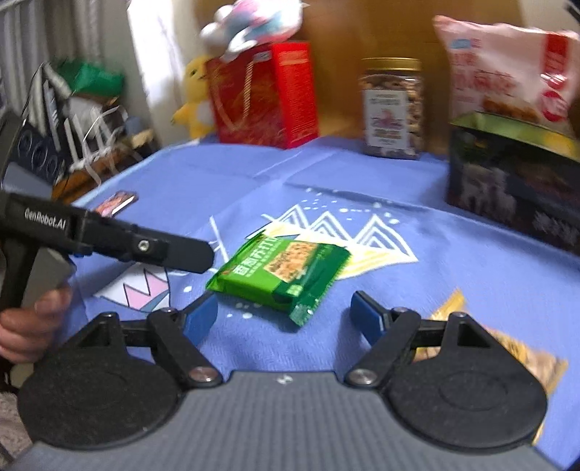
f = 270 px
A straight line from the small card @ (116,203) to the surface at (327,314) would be 14.9 inches long.
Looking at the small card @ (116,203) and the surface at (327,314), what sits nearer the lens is the surface at (327,314).
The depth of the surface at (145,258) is 4.6 inches.
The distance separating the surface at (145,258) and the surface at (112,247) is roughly 0.7 inches.
